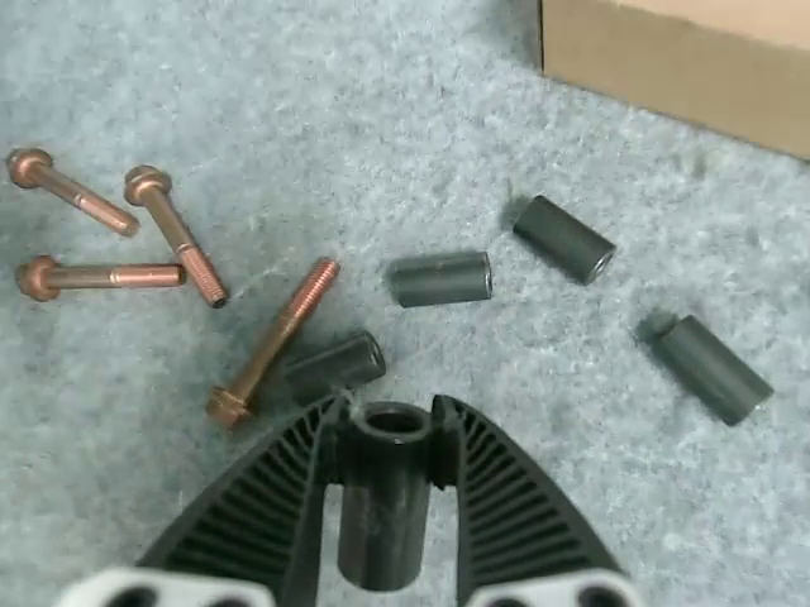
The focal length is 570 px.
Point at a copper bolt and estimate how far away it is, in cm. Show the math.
Position in the image: (229, 405)
Edge pixels: (217, 419), (340, 268)
Span in pixels = √((340 − 217)² + (419 − 268)²) = 195 px
True span ≈ 7.3 cm
Depth = focal length × true span / span in pixels = 570 × 7.3 / 195 = 21.3 cm
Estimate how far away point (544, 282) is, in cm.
21.1
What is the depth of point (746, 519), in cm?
17.5
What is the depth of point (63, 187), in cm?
26.3
